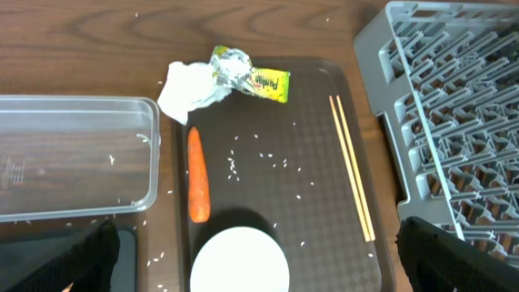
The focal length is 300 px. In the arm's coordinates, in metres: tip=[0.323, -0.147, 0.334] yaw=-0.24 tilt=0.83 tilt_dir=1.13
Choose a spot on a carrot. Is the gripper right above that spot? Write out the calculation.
Carrot: pixel (199, 200)
Where the gripper would land: (203, 235)
Offset right in the picture ≈ -0.010 m
Offset up in the picture ≈ 0.044 m
Picture right, in the arm's axes = (cos(yaw), sin(yaw)) = (cos(-0.24), sin(-0.24)) = (0.971, -0.238)
Picture up, in the arm's axes = (-sin(yaw), cos(yaw)) = (0.238, 0.971)
Move = offset right × picture right + offset up × picture up = -0.010 × (0.971, -0.238) + 0.044 × (0.238, 0.971) = (0.001, 0.045) m
Goal = tip + move = (0.323, -0.147) + (0.001, 0.045) = (0.324, -0.102) m
Length of the move = √(0.001² + 0.045²) = 0.045 m
Lined up (within 0.02 m)? 0.045 ≥ 0.02, so no
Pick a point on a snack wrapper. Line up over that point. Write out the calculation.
Snack wrapper: pixel (260, 82)
Where the gripper would land: (203, 235)
Offset right in the picture ≈ 0.074 m
Offset up in the picture ≈ 0.240 m
Picture right, in the arm's axes = (cos(yaw), sin(yaw)) = (cos(-0.24), sin(-0.24)) = (0.971, -0.238)
Picture up, in the arm's axes = (-sin(yaw), cos(yaw)) = (0.238, 0.971)
Move = offset right × picture right + offset up × picture up = 0.074 × (0.971, -0.238) + 0.240 × (0.238, 0.971) = (0.129, 0.215) m
Goal = tip + move = (0.323, -0.147) + (0.129, 0.215) = (0.452, 0.068) m
Length of the move = √(0.129² + 0.215²) = 0.251 m
Lined up before moving (within 0.02 m)? 0.251 ≥ 0.02, so no
